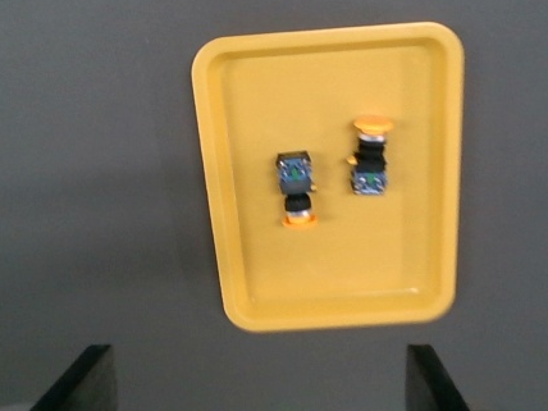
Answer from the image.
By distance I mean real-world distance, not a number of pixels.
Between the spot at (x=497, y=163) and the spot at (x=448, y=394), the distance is 47.3 cm.
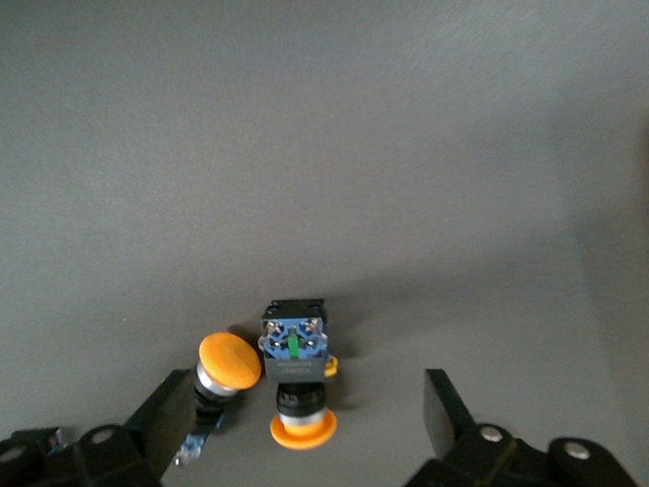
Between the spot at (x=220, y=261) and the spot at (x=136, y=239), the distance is 5.2 cm.
